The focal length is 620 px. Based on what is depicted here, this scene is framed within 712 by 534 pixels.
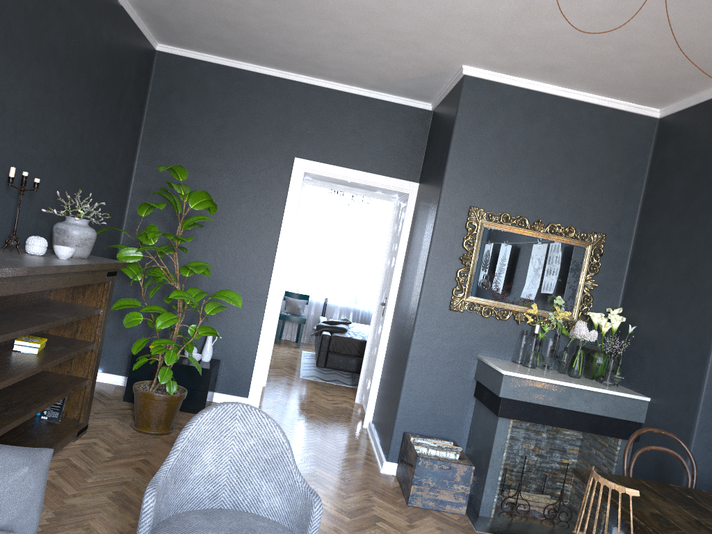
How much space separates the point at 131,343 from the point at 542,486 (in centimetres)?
362

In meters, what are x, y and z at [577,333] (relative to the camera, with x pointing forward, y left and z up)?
(4.19, -1.51, -0.38)

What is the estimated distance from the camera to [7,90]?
3126mm

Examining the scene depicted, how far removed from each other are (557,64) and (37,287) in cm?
338

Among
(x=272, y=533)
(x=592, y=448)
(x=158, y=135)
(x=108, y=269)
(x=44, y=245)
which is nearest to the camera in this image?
(x=272, y=533)

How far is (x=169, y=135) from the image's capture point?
542cm

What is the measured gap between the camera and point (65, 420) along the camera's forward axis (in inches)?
158

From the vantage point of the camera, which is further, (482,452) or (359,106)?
(359,106)

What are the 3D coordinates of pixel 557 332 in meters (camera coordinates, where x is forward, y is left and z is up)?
(4.49, -1.47, -0.41)

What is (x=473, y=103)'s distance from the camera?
446cm

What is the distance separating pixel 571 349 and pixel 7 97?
156 inches

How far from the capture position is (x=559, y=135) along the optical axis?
14.8 feet

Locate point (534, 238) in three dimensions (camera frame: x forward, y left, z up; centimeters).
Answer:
(451, -131, 28)

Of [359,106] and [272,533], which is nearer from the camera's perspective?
[272,533]

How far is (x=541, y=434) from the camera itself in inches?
179

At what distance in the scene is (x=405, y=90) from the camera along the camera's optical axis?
5.29 metres

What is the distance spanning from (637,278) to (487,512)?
1.97 meters

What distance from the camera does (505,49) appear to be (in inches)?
157

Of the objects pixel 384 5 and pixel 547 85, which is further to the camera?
pixel 547 85

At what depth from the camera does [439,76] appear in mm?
4752

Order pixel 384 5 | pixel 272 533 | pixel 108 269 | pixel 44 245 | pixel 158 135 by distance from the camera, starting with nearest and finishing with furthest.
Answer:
pixel 272 533
pixel 44 245
pixel 384 5
pixel 108 269
pixel 158 135

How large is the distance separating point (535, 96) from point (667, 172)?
1060mm

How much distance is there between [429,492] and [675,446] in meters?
1.50
